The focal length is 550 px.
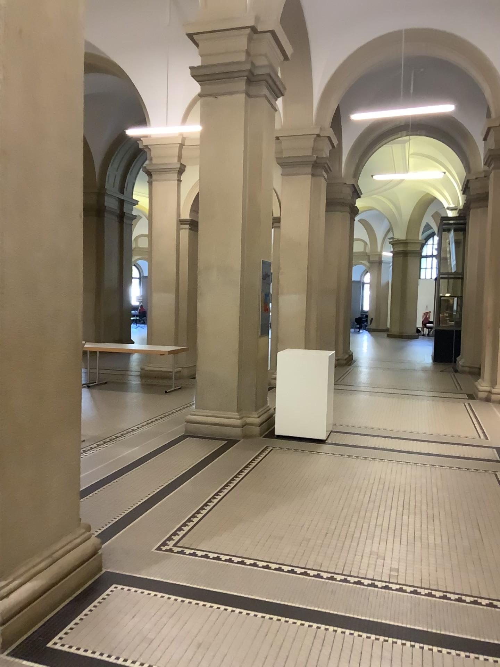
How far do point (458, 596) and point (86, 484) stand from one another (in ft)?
9.30

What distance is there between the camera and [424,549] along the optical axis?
354 centimetres

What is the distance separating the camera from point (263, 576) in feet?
10.4

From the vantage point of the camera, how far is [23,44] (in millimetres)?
2549

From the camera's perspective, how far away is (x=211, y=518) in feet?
12.9

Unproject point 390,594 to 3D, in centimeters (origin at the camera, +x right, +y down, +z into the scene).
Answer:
(77, 145, 299)

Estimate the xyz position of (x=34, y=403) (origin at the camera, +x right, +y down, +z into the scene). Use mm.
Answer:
(-1051, 379, 2703)

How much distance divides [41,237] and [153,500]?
2328 millimetres

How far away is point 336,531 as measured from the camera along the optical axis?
12.4 feet

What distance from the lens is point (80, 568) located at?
2.99 meters

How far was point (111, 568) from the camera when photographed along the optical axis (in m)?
3.20

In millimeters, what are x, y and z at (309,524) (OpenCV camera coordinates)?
(429, 1389, 3893)

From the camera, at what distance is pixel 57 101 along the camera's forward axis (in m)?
2.77

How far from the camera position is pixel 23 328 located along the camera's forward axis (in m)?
2.61

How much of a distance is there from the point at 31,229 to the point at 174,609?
201cm
